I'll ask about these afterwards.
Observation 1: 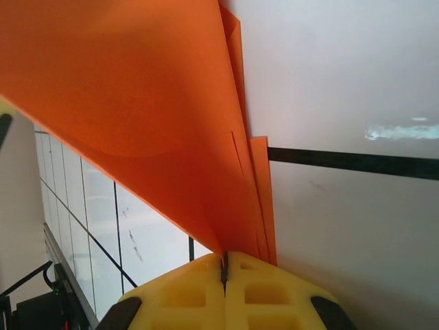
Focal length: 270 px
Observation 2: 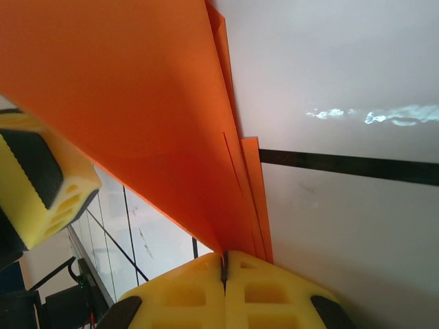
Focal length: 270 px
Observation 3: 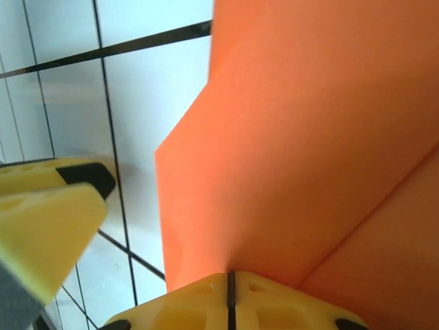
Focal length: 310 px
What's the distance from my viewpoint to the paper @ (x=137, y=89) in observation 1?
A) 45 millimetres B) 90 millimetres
B
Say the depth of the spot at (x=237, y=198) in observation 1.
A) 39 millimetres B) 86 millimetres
B
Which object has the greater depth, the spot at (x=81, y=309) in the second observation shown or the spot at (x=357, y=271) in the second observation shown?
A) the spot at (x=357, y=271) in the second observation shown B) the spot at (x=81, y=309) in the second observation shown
B
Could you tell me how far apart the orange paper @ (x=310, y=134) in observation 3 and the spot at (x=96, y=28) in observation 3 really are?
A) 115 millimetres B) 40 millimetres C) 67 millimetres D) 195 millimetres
A
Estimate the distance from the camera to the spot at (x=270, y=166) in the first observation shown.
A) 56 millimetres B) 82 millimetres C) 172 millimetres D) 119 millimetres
B
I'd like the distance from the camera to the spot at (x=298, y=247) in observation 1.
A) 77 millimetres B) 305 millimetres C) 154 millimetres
A
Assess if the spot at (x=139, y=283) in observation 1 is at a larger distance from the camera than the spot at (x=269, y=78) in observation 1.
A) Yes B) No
A
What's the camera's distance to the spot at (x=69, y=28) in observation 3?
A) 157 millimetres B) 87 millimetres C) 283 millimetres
A
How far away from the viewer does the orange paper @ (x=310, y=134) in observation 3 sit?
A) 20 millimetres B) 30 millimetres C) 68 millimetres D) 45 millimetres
C
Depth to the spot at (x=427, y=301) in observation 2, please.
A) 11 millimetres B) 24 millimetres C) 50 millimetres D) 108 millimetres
C
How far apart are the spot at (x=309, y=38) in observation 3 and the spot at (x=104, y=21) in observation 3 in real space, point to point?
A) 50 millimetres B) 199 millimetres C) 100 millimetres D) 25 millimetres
C
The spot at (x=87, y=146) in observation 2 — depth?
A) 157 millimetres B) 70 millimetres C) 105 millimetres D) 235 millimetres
B
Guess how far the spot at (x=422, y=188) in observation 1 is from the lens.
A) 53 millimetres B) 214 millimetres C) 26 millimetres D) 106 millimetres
A
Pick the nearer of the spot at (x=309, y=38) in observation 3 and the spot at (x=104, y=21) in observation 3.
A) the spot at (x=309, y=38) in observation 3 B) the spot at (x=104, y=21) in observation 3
A
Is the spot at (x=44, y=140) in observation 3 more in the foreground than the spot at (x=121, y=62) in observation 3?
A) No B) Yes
A
